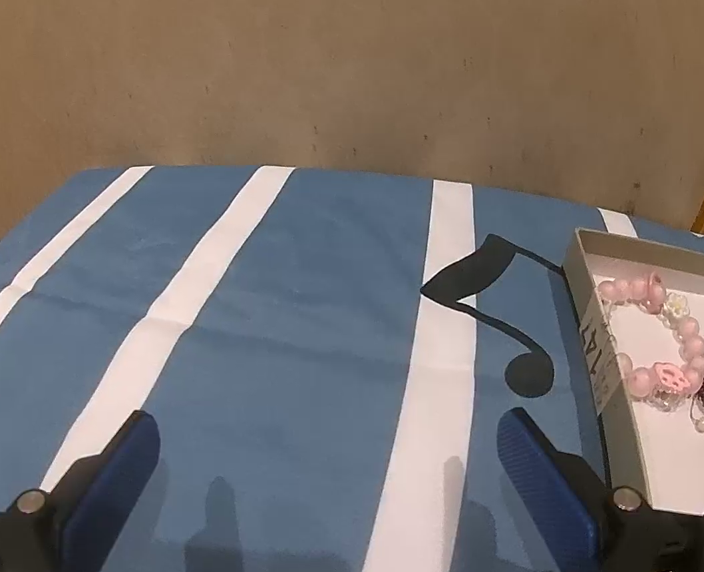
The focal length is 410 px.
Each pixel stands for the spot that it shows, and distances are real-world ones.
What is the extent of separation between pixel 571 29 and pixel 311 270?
0.259 meters

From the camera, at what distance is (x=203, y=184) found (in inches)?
11.36

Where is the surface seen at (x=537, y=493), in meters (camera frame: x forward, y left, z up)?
(0.082, -0.046, -0.050)

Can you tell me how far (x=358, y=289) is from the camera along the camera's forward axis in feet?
0.667

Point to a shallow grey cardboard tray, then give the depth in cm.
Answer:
[630,453], 11.2 cm

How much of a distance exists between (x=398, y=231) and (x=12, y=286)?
0.858ft

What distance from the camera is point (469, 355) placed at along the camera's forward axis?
0.173 metres

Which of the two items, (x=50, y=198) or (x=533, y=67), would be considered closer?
(x=533, y=67)

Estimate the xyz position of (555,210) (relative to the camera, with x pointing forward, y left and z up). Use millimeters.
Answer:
(264, -146, 55)

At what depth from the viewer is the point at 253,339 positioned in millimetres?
180

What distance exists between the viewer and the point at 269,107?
318mm

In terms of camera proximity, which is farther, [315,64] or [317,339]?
[315,64]

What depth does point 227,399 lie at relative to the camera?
156 millimetres

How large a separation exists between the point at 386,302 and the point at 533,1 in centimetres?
24.2

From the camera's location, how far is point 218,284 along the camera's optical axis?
0.207 meters

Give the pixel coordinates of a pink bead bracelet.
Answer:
[657,347]

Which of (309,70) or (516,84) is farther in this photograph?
(309,70)

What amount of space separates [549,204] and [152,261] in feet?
0.891

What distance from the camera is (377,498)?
127 mm

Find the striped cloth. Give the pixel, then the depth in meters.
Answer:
(264, 333), 0.182 meters
